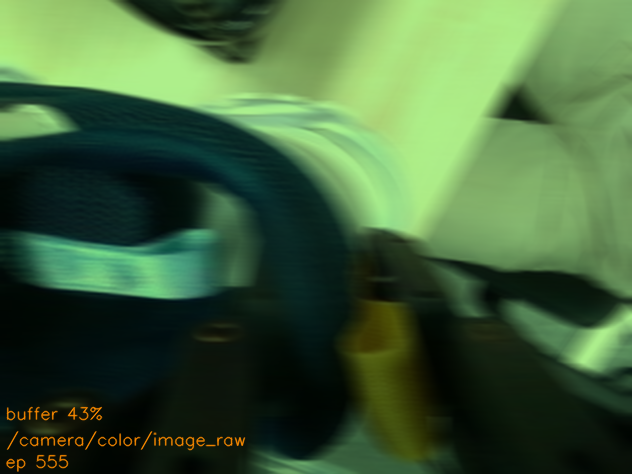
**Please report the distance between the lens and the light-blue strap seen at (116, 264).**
9.9 centimeters

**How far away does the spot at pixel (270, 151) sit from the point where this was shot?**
8.7 centimeters

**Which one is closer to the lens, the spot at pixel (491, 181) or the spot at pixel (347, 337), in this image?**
the spot at pixel (347, 337)

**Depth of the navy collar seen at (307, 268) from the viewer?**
8.2 centimeters

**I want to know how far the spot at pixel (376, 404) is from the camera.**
7.3 centimeters

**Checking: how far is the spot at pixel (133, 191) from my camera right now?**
9.1 centimeters

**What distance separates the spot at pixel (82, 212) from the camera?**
9.1 centimeters

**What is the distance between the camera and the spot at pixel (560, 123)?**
56.7 centimeters

